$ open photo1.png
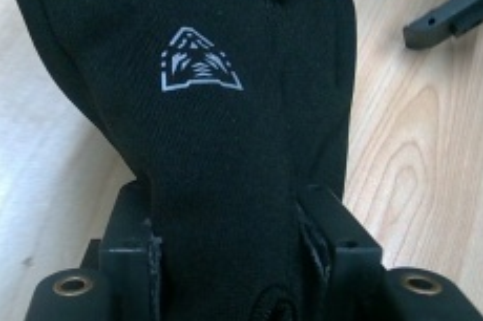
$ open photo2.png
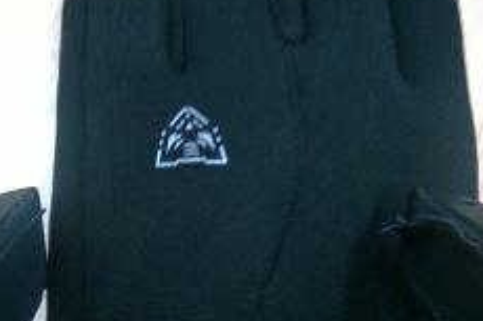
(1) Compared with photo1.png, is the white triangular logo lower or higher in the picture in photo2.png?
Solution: lower
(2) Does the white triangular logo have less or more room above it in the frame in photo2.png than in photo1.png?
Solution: more
